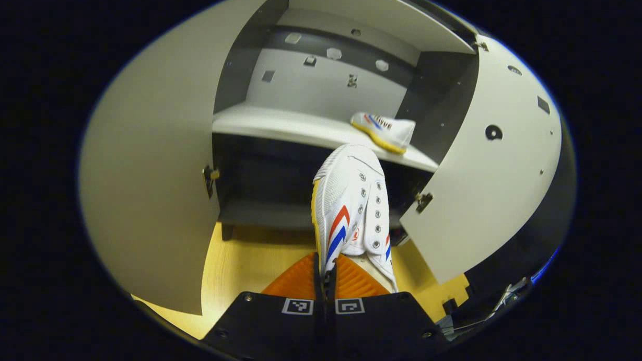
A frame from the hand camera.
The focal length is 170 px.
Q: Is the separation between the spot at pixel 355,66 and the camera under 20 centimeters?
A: no
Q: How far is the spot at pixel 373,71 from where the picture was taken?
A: The spot at pixel 373,71 sits 39.3 centimeters from the camera.
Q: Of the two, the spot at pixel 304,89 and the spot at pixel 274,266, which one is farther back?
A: Of the spot at pixel 304,89 and the spot at pixel 274,266, the one sitting further away is the spot at pixel 304,89.
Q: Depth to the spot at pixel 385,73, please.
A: The estimated depth of the spot at pixel 385,73 from the camera is 39.9 centimeters.
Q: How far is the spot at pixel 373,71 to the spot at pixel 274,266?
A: distance from the spot at pixel 373,71 to the spot at pixel 274,266 is roughly 66.6 centimeters
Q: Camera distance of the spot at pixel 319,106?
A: In this image, the depth of the spot at pixel 319,106 is roughly 45.5 centimeters.
